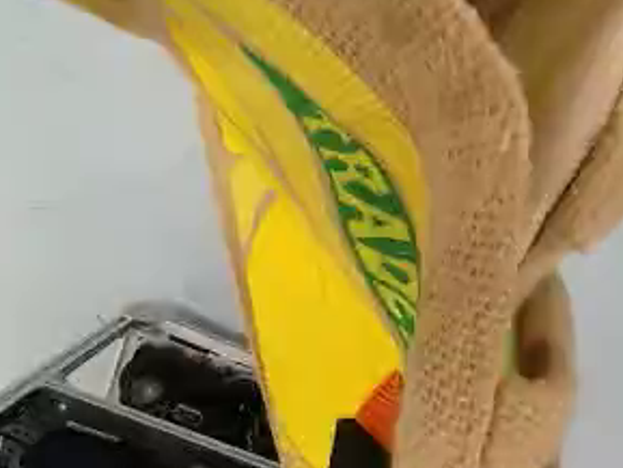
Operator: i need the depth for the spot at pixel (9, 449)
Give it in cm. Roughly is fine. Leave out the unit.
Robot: 50
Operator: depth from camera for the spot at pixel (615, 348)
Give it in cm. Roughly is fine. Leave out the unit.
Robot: 79
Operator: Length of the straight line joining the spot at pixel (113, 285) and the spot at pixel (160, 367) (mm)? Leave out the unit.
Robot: 181
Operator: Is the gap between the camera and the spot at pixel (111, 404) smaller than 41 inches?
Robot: Yes
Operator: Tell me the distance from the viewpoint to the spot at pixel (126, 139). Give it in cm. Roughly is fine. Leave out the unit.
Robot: 84
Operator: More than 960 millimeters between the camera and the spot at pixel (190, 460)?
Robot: No
